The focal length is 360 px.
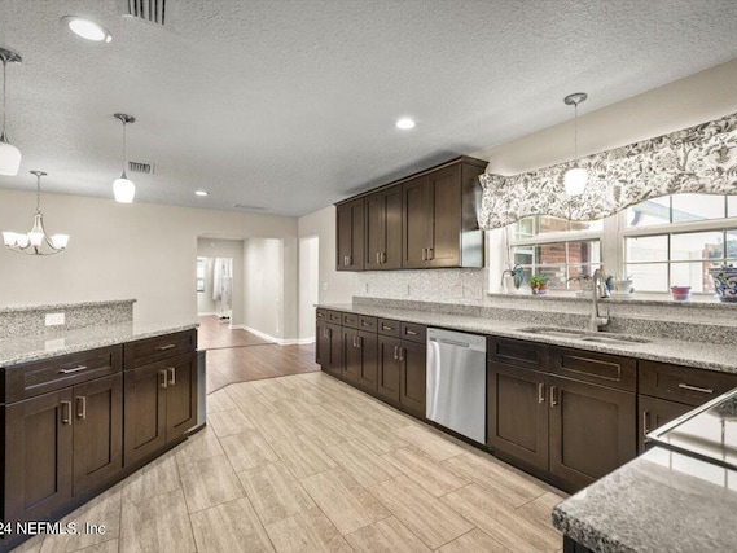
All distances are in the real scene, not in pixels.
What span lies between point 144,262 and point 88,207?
108cm

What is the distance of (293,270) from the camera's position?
7.44 metres

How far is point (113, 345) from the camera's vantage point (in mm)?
2258

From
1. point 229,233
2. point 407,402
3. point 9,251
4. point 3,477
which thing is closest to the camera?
point 3,477

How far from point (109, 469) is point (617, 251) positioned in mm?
3686

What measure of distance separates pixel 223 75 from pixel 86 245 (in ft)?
15.9

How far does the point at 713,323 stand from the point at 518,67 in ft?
6.17

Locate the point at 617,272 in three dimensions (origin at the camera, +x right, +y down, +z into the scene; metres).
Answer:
(1.84, -0.03, 2.64)

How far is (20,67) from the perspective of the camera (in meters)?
2.20

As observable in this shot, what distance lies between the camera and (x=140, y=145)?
3437 millimetres

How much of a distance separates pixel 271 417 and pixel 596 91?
3697 mm

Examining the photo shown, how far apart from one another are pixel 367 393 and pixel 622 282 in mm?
2745

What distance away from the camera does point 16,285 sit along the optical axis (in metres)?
5.23

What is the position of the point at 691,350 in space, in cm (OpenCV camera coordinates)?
(169, 39, 187)

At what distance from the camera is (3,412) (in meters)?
1.75

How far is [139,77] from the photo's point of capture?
2.27 m

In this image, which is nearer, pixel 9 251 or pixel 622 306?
pixel 622 306

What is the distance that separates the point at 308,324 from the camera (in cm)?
756

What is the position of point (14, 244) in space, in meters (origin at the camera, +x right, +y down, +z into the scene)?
(-3.88, -0.35, 4.12)

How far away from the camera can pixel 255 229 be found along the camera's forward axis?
7.07m

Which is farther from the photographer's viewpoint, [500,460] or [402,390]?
[402,390]

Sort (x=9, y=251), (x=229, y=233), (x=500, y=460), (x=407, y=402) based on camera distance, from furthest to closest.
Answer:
(x=229, y=233) > (x=9, y=251) > (x=407, y=402) > (x=500, y=460)

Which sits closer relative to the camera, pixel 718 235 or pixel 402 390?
pixel 718 235
